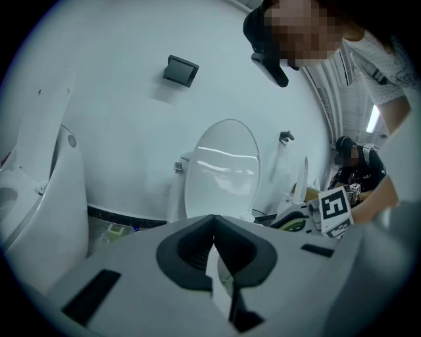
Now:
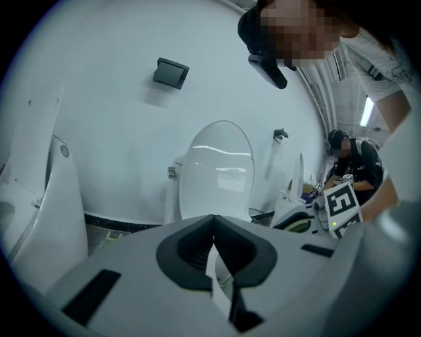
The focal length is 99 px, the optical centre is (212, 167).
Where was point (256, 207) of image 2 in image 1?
[259, 209]
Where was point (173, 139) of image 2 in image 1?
[181, 136]
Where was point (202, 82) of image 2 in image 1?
[211, 81]
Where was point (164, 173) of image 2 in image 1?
[170, 169]
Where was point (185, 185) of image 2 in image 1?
[191, 180]
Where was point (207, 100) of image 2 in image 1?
[215, 99]
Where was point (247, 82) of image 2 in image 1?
[255, 83]
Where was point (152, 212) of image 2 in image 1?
[155, 207]
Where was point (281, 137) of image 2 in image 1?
[287, 139]
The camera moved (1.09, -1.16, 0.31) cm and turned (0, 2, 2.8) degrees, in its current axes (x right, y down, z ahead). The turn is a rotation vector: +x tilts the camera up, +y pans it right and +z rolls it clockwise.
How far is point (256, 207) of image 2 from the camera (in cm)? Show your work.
Same point in image 1: (259, 209)
Lens distortion: too large to triangulate
Depth by eye ≈ 108.1 cm
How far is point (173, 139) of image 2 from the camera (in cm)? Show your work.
Same point in image 1: (181, 136)
Lens distortion: small
Corrected for the turn = (181, 136) rotated by (0, -2, -2.8) degrees = (176, 137)
Disparity in x = 176 − 173 = 3 px, too small to triangulate
Depth by eye ≈ 54.4 cm
